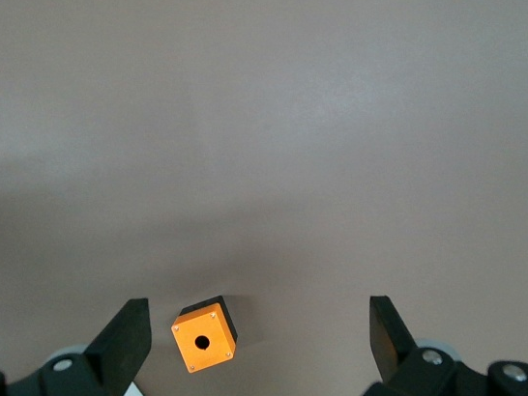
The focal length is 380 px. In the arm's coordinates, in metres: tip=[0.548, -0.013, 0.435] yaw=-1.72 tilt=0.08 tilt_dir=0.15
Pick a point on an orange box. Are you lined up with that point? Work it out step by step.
Orange box: at (204, 335)
Going straight down, the gripper lands at: (281, 191)
Gap right in the picture ≈ -0.117 m
Gap up in the picture ≈ -0.207 m
Picture right, in the arm's axes = (cos(yaw), sin(yaw)) = (cos(-1.72), sin(-1.72)) = (-0.149, -0.989)
Picture up, in the arm's axes = (-sin(yaw), cos(yaw)) = (0.989, -0.149)
Move = gap right × picture right + gap up × picture up = -0.117 × (-0.149, -0.989) + (-0.207) × (0.989, -0.149) = (-0.187, 0.147) m
Target = tip + move = (0.548, -0.013) + (-0.187, 0.147) = (0.361, 0.134) m
Distance to move = √((-0.187)² + 0.147²) = 0.238 m
Lined up (within 0.02 m)? 0.238 ≥ 0.02, so no
